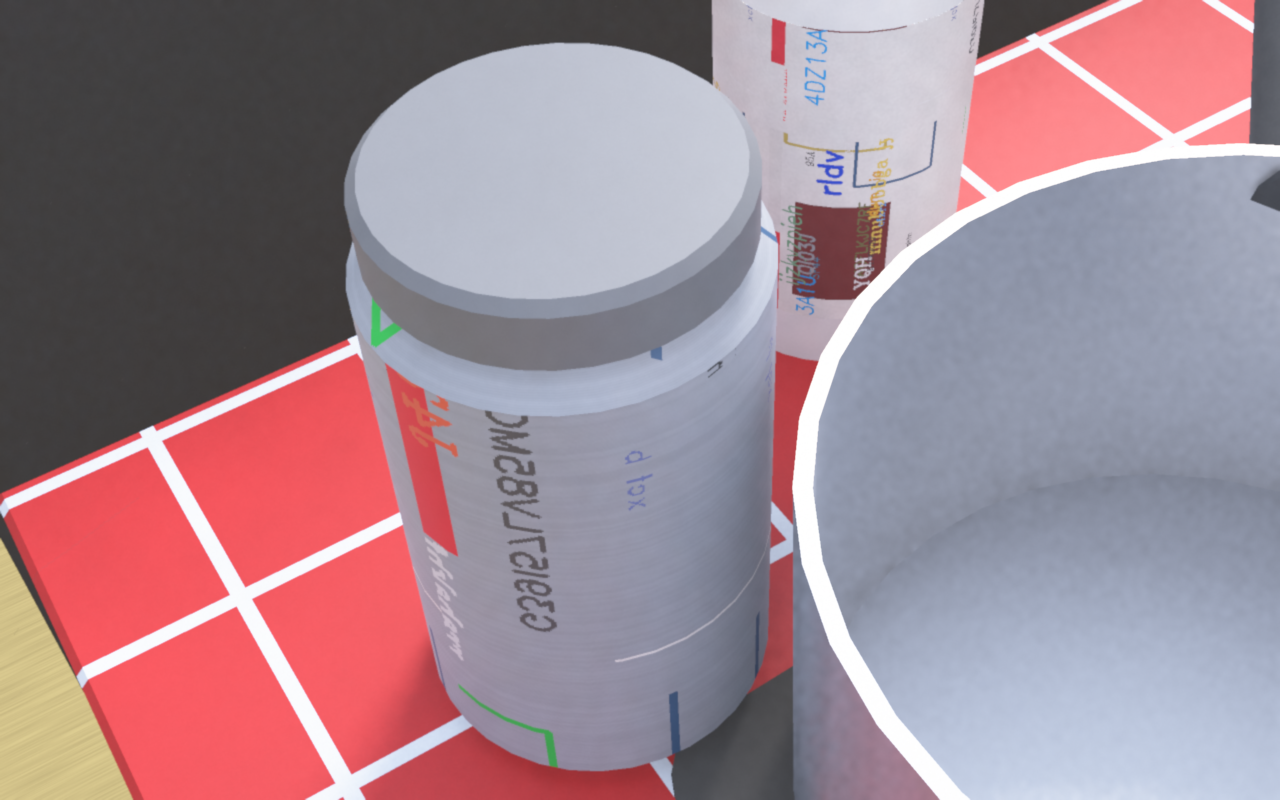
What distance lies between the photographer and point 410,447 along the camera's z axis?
27.2 centimetres

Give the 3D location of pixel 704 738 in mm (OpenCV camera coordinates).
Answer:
(13, 69, 340)

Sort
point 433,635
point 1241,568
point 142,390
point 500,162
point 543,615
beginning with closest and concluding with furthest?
1. point 500,162
2. point 543,615
3. point 433,635
4. point 1241,568
5. point 142,390

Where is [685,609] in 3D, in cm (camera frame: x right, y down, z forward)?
(0.8, 3.8, 29.7)

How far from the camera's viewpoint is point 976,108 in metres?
0.475

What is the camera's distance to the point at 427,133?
0.870ft

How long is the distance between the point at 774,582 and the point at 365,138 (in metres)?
0.150

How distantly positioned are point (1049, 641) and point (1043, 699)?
0.57 inches

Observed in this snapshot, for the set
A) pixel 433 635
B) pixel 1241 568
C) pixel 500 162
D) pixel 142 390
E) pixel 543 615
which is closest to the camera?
pixel 500 162

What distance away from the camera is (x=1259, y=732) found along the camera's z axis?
13.02 inches

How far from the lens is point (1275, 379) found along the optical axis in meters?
0.349

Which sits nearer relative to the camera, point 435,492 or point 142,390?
point 435,492

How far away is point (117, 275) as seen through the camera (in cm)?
55.4

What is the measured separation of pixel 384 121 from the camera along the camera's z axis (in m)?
0.268

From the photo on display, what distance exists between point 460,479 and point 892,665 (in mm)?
120

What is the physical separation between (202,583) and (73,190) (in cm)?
20.3

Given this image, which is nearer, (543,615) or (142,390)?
(543,615)

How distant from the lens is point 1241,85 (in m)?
0.477

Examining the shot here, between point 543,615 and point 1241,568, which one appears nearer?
point 543,615

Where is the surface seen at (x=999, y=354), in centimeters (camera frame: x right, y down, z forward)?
(7.3, -0.9, 33.5)

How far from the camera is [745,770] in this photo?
33.4 cm

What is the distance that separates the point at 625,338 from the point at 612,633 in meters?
0.071

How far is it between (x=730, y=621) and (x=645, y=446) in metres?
0.065
